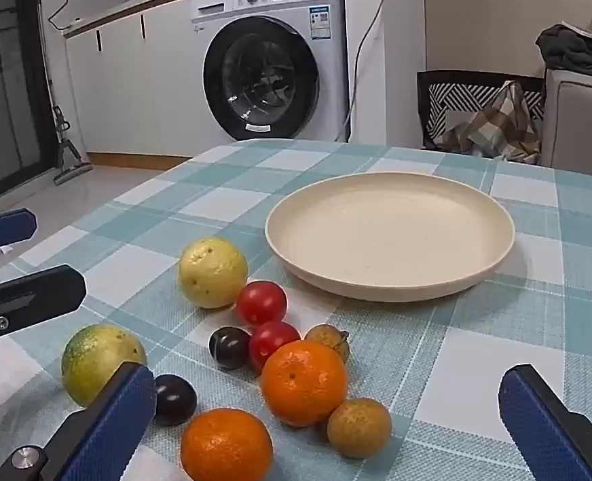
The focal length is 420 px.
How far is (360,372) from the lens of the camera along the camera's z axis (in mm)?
221

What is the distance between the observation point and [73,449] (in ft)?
0.223

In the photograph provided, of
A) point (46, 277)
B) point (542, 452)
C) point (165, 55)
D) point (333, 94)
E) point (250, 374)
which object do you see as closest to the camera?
point (542, 452)

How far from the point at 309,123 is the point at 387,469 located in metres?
1.314

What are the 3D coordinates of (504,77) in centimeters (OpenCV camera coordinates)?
(82.2, -66.4, 143.0)

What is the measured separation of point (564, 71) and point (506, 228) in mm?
848

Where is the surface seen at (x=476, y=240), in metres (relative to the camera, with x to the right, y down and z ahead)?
(0.147, -0.001, 0.318)

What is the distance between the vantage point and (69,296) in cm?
15.4

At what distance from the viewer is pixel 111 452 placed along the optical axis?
80 mm

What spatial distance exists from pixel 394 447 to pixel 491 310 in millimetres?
125

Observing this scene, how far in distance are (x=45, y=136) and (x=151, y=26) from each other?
3.347ft

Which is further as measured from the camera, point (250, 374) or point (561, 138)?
point (561, 138)

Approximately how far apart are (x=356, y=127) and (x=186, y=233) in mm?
1076

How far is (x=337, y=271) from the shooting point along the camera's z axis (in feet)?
0.995

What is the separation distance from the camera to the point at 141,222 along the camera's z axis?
0.427m

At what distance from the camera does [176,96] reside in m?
1.775

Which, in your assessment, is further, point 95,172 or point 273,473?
point 95,172

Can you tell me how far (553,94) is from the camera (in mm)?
827

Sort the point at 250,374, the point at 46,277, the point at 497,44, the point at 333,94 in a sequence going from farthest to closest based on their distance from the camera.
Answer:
the point at 497,44, the point at 333,94, the point at 250,374, the point at 46,277

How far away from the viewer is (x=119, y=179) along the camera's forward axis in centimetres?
208.3

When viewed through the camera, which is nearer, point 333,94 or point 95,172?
point 333,94

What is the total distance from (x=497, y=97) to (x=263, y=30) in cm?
92.5

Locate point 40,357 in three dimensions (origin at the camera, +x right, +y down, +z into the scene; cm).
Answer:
(-18.4, 8.1, 24.8)
